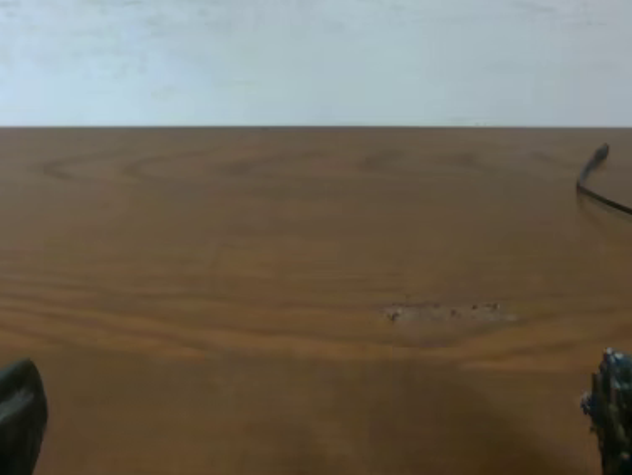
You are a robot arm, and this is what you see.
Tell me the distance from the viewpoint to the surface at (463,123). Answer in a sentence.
The surface at (463,123) lies at roughly 597 millimetres from the camera.
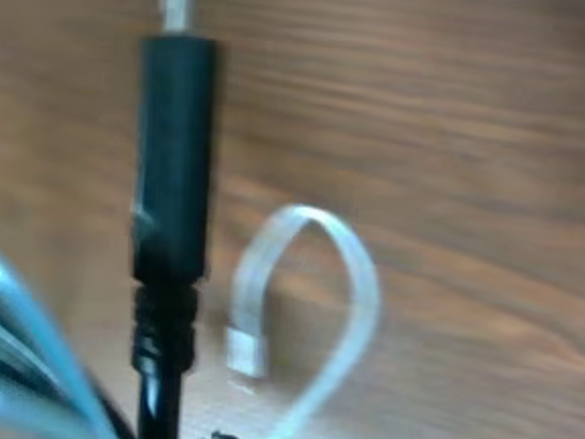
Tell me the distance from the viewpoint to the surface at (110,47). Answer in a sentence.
The surface at (110,47) lies at roughly 317 millimetres from the camera.
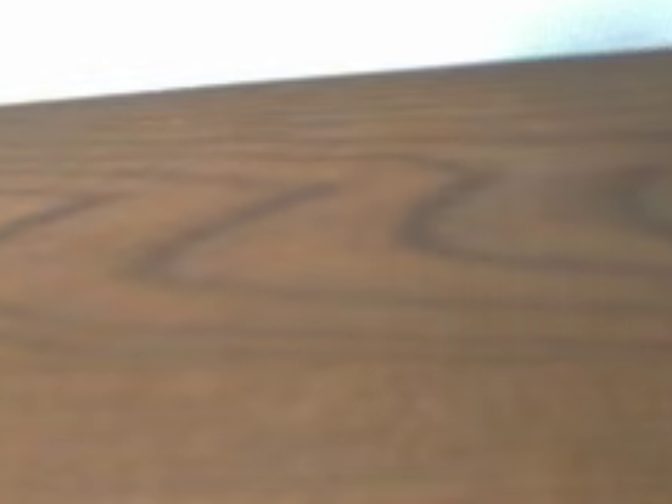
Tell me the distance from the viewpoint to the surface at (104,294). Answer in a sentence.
The surface at (104,294) lies at roughly 511 millimetres from the camera.
